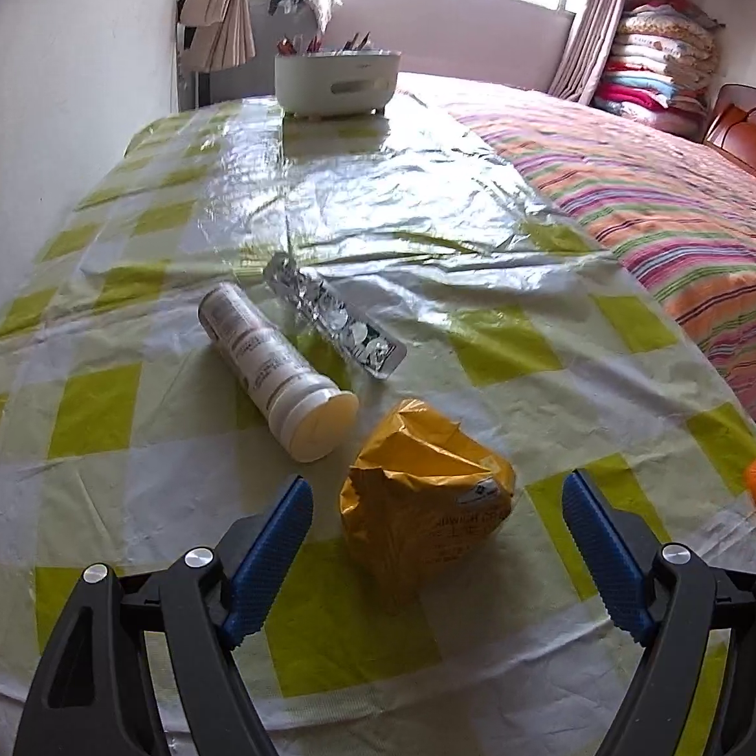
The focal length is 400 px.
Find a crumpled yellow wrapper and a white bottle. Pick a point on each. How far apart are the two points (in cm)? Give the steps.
Crumpled yellow wrapper: pixel (424, 500), depth ~ 9.8 cm
White bottle: pixel (277, 372), depth ~ 14.5 cm
Difference in the image plane ~ 6.7 cm
Depth difference = 14.5 - 9.8 = 4.7 cm
Distance = sqrt(difference in the image plane**2 + depth difference**2) = sqrt(6.7**2 + 4.7**2) = 8.2 cm
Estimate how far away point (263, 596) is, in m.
0.07
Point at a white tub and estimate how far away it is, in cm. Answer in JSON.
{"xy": [336, 80], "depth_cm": 47.8}
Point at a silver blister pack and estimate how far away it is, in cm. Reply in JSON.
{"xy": [334, 320], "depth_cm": 19.9}
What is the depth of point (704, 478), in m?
0.17
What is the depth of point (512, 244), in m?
0.30
